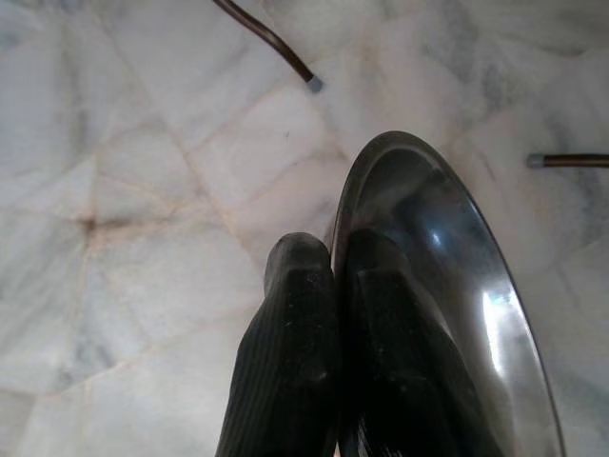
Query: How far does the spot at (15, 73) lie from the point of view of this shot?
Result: 32.5 inches
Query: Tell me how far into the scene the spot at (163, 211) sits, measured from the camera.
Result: 28.6 inches
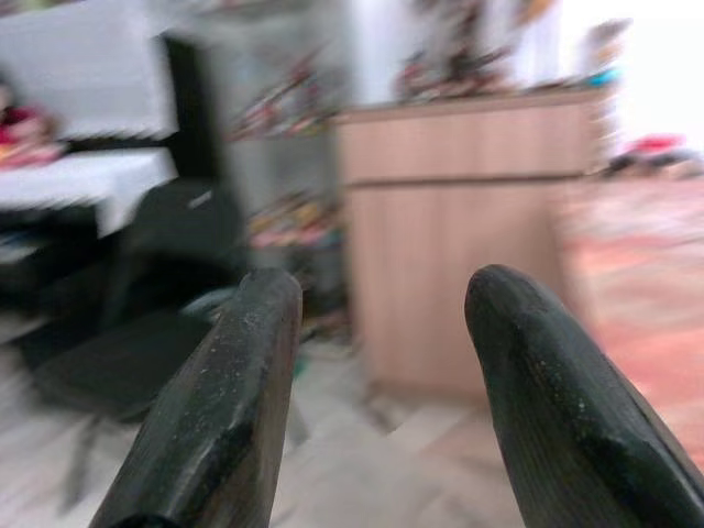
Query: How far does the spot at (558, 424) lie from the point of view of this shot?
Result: 2.5 inches
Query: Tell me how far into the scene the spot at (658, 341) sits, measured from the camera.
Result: 13.1 inches
